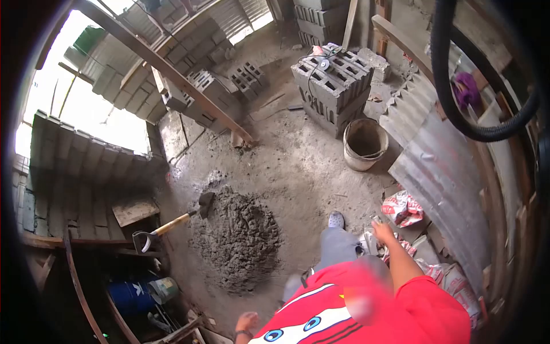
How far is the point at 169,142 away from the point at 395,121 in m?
2.41

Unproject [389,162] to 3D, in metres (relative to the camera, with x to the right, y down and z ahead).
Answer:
(0.905, -0.087, 1.264)

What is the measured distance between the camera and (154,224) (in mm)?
1600

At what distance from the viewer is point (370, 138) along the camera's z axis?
1.18 meters

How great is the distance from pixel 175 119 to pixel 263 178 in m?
1.61

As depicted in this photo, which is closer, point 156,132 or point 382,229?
point 382,229

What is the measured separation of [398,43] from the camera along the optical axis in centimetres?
40.8

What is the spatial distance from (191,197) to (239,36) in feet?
10.76

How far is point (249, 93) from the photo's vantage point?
5.729ft

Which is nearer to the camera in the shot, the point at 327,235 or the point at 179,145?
the point at 327,235

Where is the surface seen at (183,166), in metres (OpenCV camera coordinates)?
(-1.137, -0.072, 1.832)

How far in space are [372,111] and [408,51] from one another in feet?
3.41

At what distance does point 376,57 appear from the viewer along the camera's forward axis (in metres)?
1.27

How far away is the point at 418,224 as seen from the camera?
1.03m

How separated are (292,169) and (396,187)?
2.957 ft

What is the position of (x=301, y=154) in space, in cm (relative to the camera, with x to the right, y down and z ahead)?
(17.6, -15.3, 150.3)

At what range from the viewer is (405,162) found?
2.091ft

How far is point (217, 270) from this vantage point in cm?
130.5

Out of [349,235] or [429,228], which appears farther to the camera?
[429,228]

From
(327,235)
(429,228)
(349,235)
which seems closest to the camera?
(349,235)

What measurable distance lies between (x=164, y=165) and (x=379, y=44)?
113.08 inches

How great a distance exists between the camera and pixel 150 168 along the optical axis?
6.034ft

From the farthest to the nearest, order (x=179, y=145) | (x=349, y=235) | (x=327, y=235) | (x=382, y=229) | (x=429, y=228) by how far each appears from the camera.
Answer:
1. (x=179, y=145)
2. (x=429, y=228)
3. (x=327, y=235)
4. (x=349, y=235)
5. (x=382, y=229)
